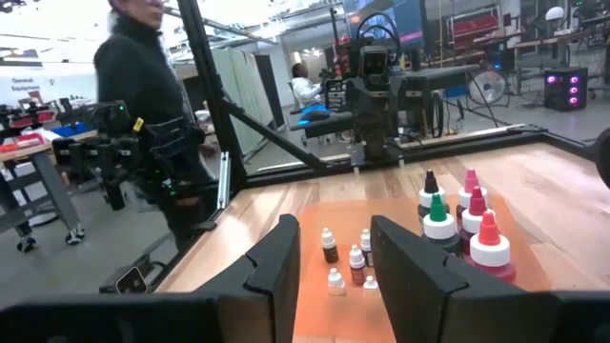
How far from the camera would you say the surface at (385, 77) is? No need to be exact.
I'd say 56 cm.
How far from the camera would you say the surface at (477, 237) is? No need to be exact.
I'd say 25 cm.
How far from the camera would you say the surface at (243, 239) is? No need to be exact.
I'd say 55 cm.
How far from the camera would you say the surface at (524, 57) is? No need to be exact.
I'd say 435 cm.
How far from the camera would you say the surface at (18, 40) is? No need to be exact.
I'd say 369 cm.
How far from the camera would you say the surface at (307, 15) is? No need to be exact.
I'd say 465 cm.
